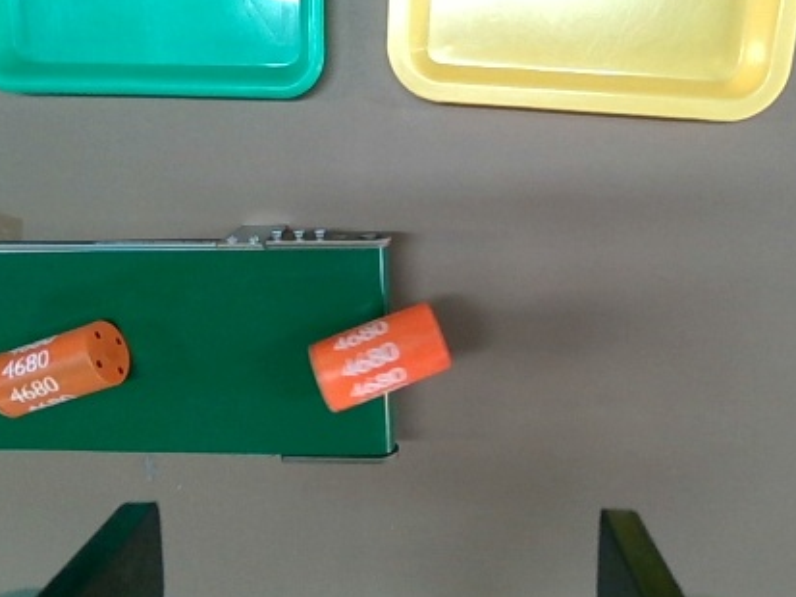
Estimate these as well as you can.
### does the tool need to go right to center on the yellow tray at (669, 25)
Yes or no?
yes

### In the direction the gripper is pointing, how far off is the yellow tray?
36.7 centimetres

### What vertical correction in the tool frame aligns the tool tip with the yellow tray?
17.6 centimetres up

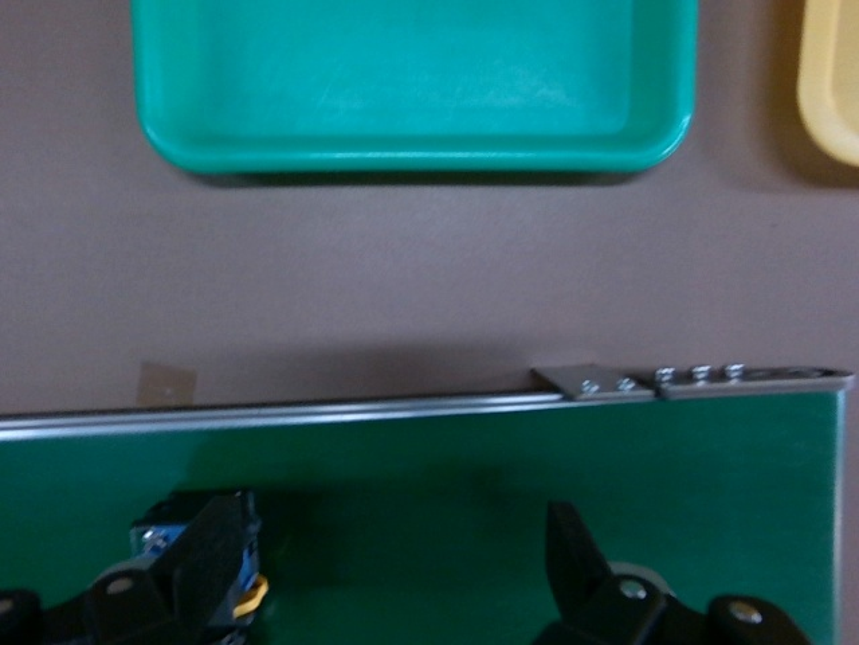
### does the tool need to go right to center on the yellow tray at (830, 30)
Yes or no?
yes

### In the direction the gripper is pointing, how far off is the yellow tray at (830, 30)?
8.4 centimetres

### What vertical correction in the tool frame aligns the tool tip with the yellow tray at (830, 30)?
18.1 centimetres up

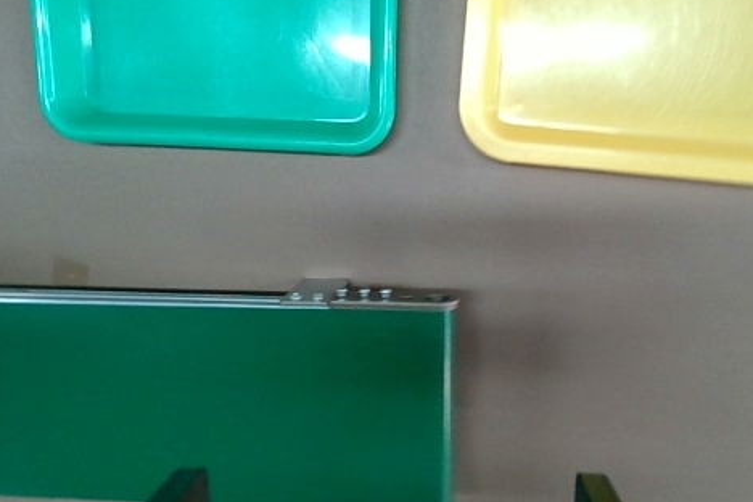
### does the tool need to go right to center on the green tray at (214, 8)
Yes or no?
no

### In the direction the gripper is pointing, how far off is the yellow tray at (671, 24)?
27.0 centimetres

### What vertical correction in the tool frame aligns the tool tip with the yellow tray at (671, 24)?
18.7 centimetres up

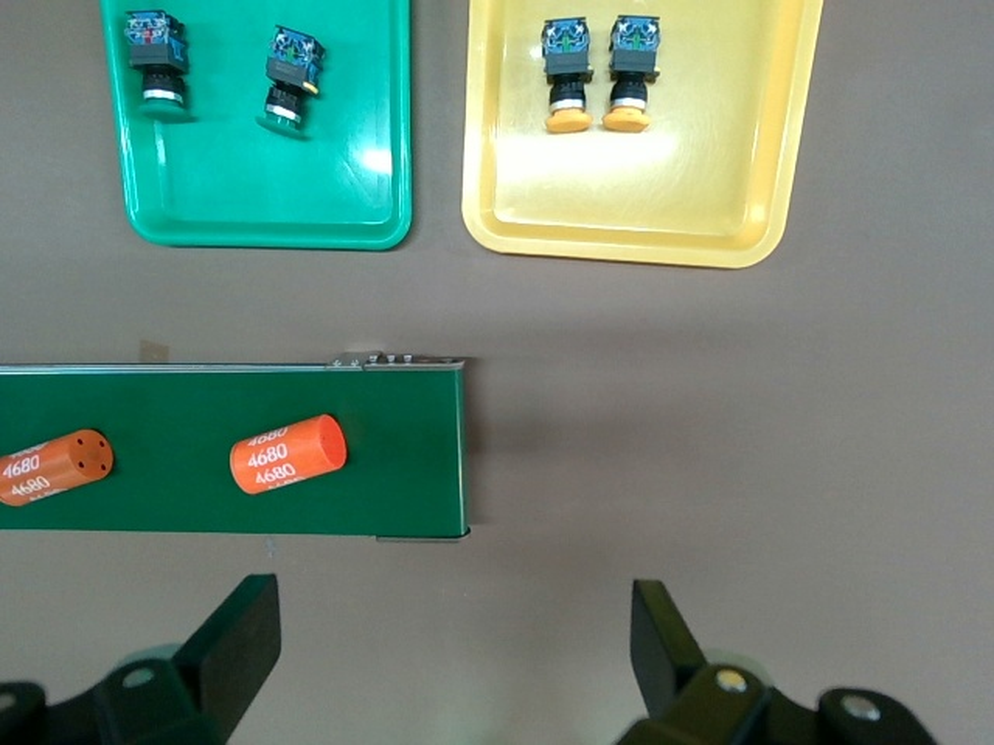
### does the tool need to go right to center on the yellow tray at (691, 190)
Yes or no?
yes

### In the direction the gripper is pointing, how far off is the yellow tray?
37.0 centimetres

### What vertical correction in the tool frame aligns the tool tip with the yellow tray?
17.6 centimetres up

